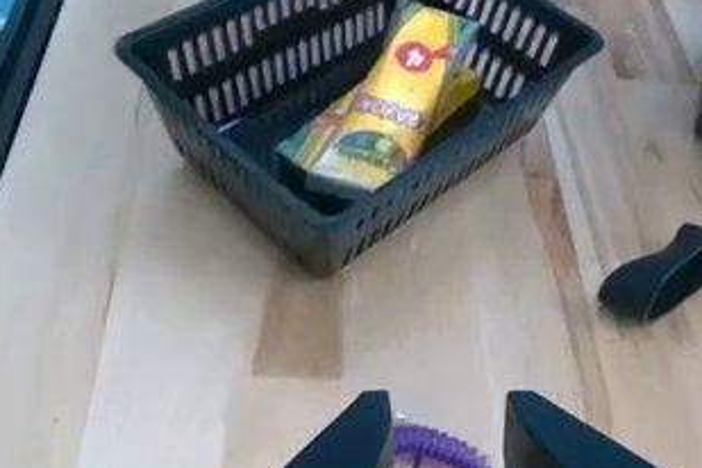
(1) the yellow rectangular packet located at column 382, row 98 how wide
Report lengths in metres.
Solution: Roughly 0.033 m.
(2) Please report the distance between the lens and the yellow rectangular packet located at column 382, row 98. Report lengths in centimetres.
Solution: Roughly 28.0 cm.
